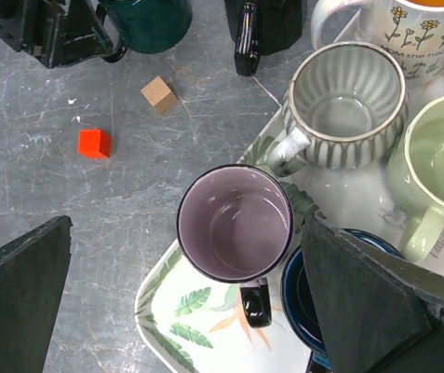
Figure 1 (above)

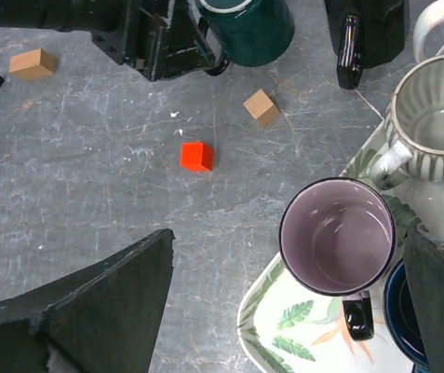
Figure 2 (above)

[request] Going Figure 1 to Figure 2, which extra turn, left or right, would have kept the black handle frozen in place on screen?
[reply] right
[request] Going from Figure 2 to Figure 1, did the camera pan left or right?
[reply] right
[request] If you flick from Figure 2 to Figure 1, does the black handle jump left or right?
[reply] left
